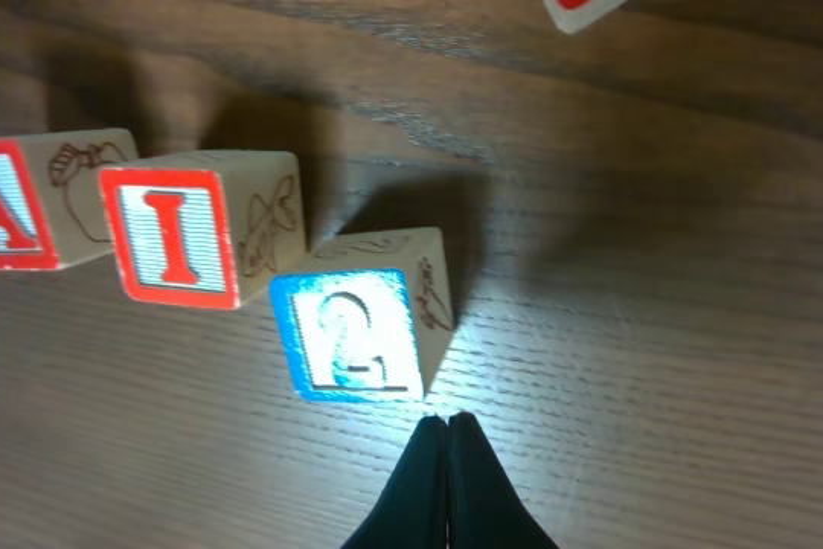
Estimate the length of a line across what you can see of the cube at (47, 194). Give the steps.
Physical span ≈ 3.0 cm
Endpoints: (47, 134), (47, 269)
Apparent span = 269 - 134 = 135 px
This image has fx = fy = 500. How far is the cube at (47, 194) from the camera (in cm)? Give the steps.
Distance from the camera = focal length × physical span / apparent span = 500 × 3.0 / 135 = 11.1 cm
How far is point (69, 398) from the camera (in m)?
0.174
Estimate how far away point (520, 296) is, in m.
0.121
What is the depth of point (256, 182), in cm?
10.6
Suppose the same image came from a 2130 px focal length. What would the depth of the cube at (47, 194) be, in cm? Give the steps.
Distance from the camera = focal length × physical span / apparent span = 2130 × 3.0 / 135 = 47.3 cm
